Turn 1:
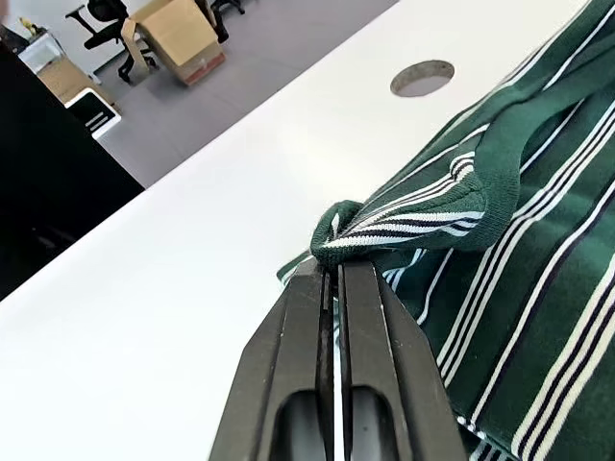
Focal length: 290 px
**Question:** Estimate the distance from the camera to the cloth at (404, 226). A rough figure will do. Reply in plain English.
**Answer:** The camera is 88 mm from the cloth at (404, 226).

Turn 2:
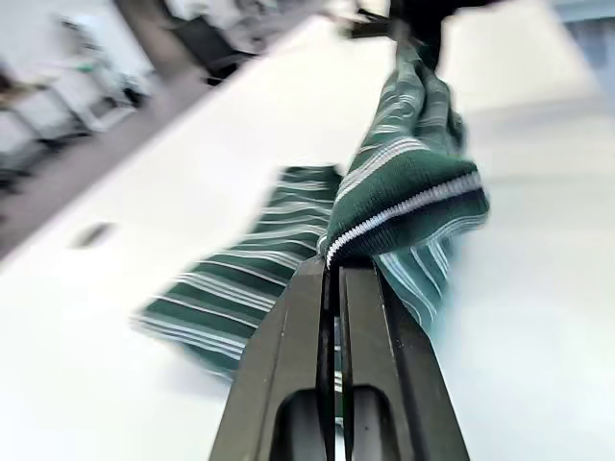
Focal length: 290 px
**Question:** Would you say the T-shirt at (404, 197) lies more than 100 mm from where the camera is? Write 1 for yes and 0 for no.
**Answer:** 0

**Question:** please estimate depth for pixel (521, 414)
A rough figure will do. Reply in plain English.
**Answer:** Roughly 157 mm.

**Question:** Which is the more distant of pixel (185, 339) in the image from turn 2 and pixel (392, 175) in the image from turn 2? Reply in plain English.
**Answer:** The farther one is pixel (185, 339) in the image from turn 2.

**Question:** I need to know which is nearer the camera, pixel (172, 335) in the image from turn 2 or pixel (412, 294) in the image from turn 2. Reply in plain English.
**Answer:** Pixel (412, 294) in the image from turn 2 is nearer.

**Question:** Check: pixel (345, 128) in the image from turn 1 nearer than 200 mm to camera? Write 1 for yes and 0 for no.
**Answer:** 0

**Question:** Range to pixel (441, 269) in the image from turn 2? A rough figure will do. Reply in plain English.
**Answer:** About 194 mm.

